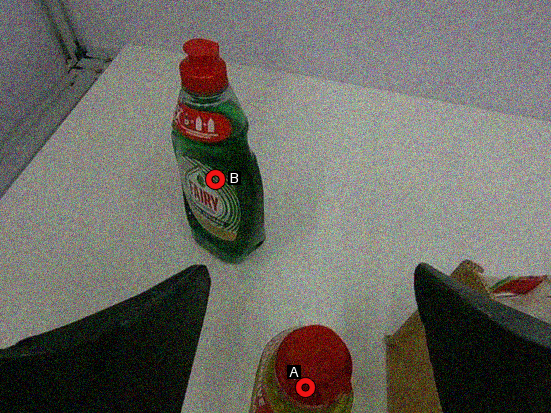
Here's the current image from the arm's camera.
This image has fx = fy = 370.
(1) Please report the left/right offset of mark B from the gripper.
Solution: left 7 centimetres
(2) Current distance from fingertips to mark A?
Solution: 4 centimetres
